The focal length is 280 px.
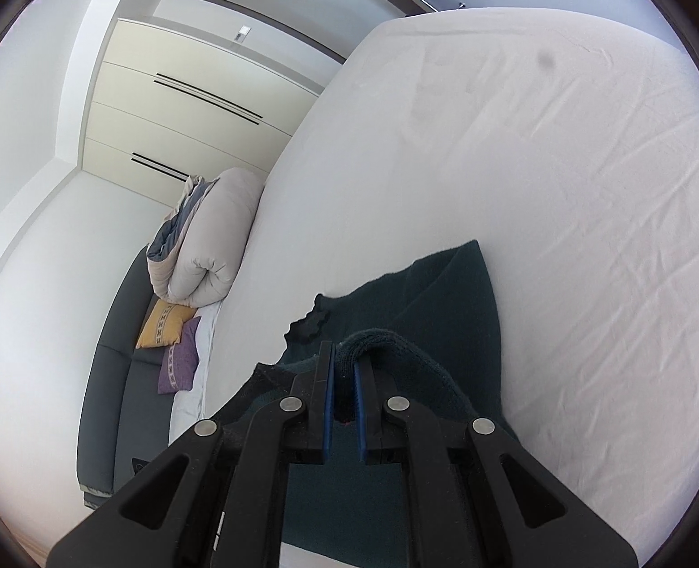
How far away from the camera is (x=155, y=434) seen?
1.158 m

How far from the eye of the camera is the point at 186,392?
1.143 m

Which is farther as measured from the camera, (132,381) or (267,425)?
(132,381)

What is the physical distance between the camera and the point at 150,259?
1.087m

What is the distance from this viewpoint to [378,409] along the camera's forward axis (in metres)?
0.080

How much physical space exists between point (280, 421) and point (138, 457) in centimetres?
179.8

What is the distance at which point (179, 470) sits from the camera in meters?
0.051

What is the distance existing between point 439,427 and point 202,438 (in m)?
0.067

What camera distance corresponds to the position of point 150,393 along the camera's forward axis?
1292 mm

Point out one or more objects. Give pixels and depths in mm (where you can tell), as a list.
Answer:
- yellow cushion (164,326): 1349 mm
- dark sofa (113,393)
- rolled duvet (207,241)
- purple cushion (180,362)

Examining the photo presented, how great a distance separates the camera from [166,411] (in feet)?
4.169

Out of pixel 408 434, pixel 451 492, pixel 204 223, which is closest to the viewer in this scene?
pixel 451 492

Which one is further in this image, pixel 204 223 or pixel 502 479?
pixel 204 223

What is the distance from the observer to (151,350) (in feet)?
4.646

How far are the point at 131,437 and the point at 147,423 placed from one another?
158 millimetres

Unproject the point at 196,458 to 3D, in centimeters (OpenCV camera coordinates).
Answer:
(-3.9, 4.5, 5.3)

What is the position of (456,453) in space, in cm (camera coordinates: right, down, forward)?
(3.1, 4.9, 6.6)
